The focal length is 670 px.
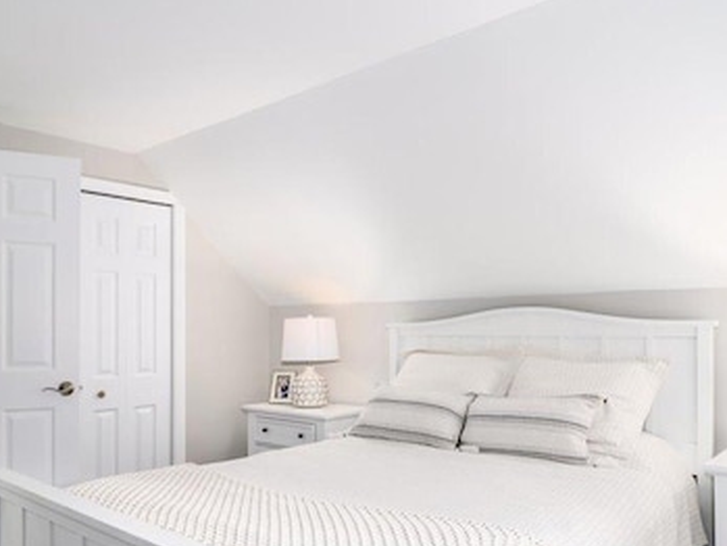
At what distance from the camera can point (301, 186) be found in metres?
3.45

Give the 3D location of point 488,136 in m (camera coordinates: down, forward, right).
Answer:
(-0.53, 2.71, 0.49)

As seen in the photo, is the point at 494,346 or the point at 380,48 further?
the point at 494,346

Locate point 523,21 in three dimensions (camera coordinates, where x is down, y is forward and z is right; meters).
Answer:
(-0.80, 2.25, 0.52)

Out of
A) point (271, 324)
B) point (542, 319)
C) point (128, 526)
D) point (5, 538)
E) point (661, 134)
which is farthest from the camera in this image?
point (271, 324)

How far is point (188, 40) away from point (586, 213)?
1.68 m

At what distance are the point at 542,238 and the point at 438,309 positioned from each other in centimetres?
81

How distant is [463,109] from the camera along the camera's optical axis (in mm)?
2651

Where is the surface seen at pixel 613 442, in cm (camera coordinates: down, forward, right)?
(63, 243, 92)

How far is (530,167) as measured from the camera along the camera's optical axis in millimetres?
2752

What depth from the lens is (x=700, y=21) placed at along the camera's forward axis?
202 centimetres

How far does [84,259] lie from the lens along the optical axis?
11.9ft

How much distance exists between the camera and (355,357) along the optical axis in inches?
159

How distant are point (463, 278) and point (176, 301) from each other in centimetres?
175

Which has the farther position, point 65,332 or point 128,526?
point 65,332

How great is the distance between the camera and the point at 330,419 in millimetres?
3601

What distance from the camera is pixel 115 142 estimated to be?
12.2ft

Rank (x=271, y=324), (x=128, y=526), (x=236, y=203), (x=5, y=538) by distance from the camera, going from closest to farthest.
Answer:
(x=128, y=526) → (x=5, y=538) → (x=236, y=203) → (x=271, y=324)

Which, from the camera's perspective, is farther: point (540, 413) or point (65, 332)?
point (65, 332)

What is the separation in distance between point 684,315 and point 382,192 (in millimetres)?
1439

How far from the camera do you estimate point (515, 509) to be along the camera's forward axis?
178 centimetres

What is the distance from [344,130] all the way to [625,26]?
1253mm

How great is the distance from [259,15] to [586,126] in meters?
1.20
